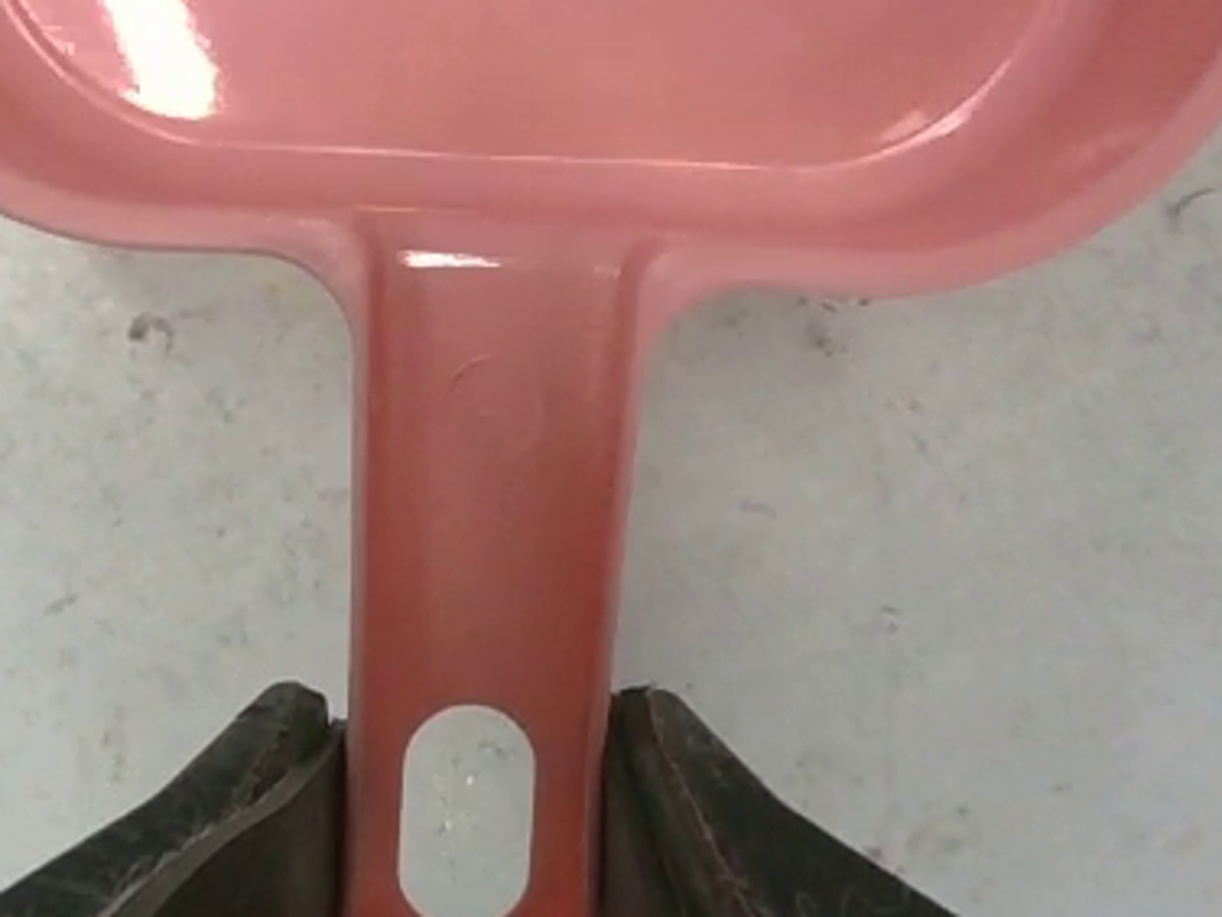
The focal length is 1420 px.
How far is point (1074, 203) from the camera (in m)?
0.124
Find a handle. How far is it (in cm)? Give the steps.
Pixel: (498, 326)
Opposite edges: (356, 658), (610, 662)
Size in the image = √((610 − 356)² + (662 − 658)²) = 254 px
Real size ≈ 2.4 cm
Depth = focal length × real size / size in the image = 1420 × 2.4 / 254 = 13.4 cm
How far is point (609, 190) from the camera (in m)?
0.143
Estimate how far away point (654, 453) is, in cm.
21.7
